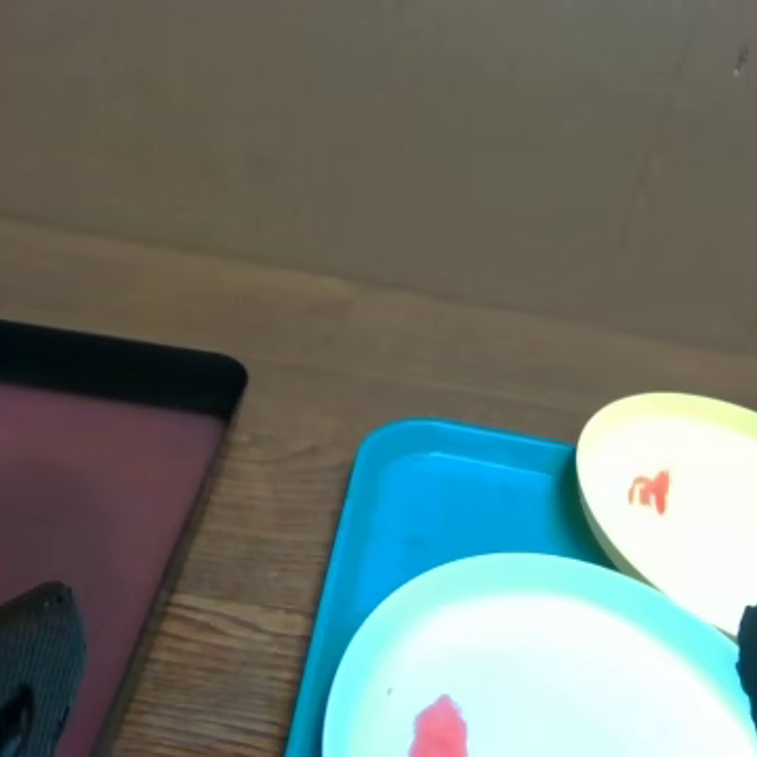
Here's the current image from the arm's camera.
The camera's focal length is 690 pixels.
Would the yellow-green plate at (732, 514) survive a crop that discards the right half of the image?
no

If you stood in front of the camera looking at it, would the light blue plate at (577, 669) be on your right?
no

